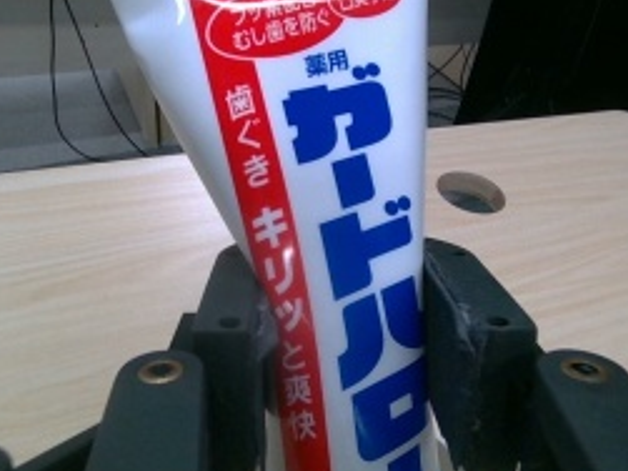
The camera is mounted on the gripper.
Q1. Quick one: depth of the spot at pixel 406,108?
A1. approximately 87 millimeters

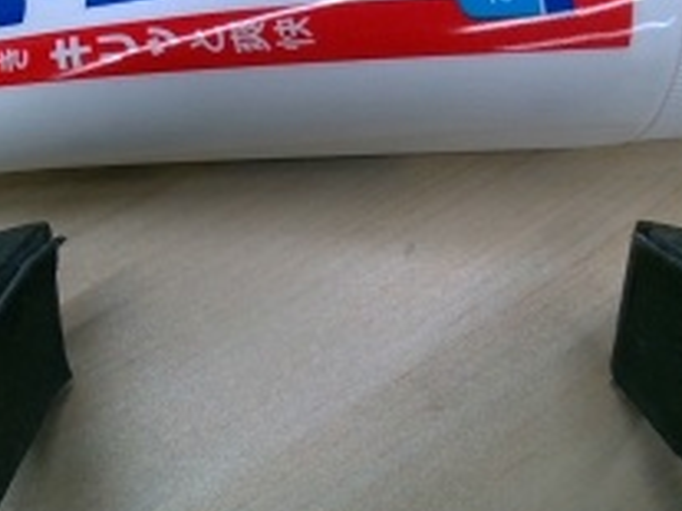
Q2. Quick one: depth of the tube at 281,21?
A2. approximately 95 millimeters

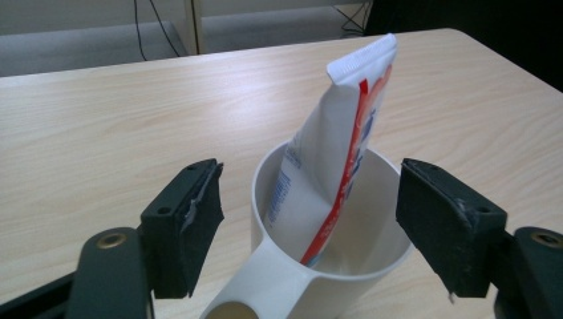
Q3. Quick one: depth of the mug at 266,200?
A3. approximately 153 millimeters

